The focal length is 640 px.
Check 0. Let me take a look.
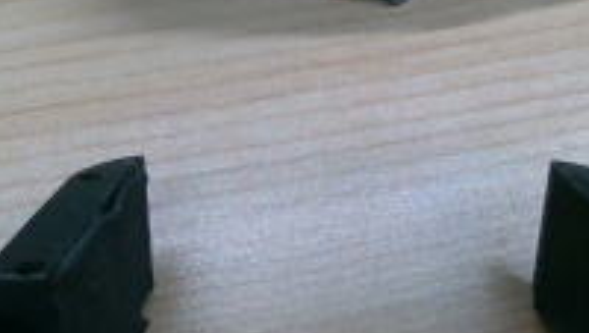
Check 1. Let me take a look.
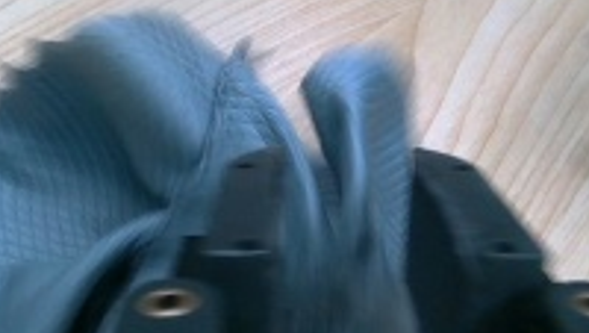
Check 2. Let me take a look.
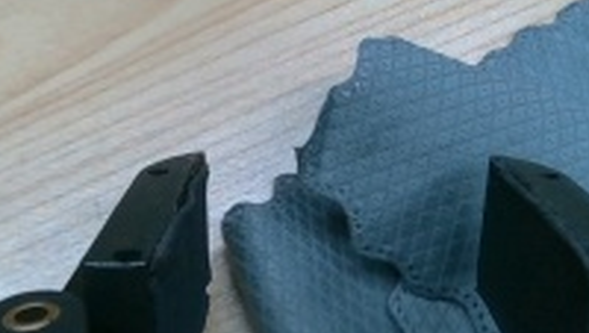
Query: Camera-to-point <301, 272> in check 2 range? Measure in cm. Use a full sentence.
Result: Along the camera's viewing axis, point <301, 272> in check 2 is 9.8cm out.
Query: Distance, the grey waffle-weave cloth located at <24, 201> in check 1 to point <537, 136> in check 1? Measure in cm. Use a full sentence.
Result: A string stretched from the grey waffle-weave cloth located at <24, 201> in check 1 to point <537, 136> in check 1 would measure 15.9cm.
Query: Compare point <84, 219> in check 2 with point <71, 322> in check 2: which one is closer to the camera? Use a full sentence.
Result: Between point <84, 219> in check 2 and point <71, 322> in check 2, the one closer to the camera is point <71, 322> in check 2.
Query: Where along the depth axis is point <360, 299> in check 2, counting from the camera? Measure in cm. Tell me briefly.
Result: The depth of point <360, 299> in check 2 is 9.8cm.
